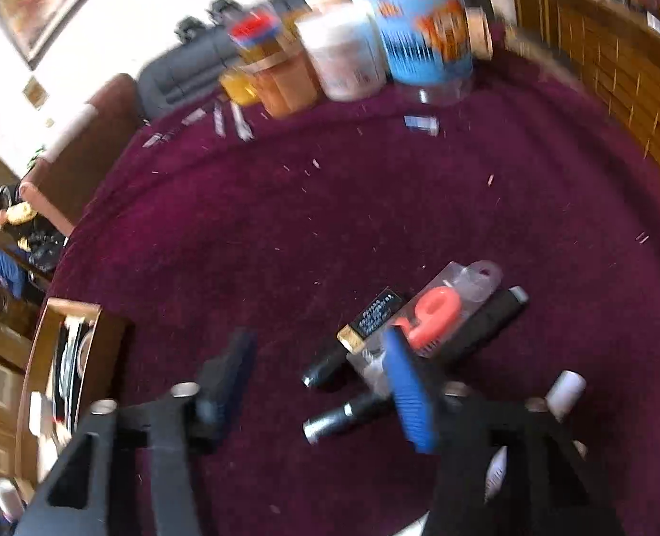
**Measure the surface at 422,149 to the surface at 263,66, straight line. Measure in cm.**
20

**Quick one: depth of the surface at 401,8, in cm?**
18

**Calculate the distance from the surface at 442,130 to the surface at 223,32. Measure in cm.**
132

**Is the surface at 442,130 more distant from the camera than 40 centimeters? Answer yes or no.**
no

